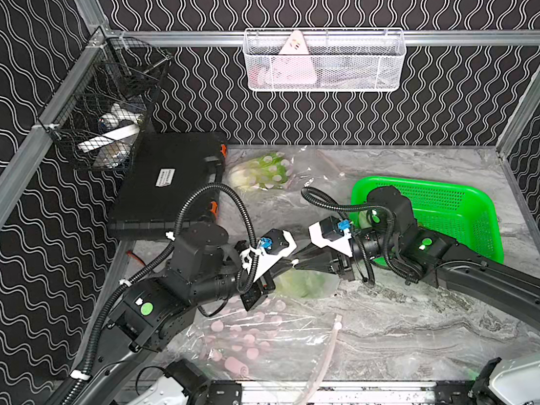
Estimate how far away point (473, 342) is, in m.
0.839
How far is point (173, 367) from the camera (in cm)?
67.2
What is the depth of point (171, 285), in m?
0.506
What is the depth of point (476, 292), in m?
0.527
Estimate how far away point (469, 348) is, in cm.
83.2
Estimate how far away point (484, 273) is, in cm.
52.2
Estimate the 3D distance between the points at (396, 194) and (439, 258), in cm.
12.0
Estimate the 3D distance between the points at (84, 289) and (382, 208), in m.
0.758
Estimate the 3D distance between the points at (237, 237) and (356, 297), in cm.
36.2
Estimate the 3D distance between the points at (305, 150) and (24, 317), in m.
0.807
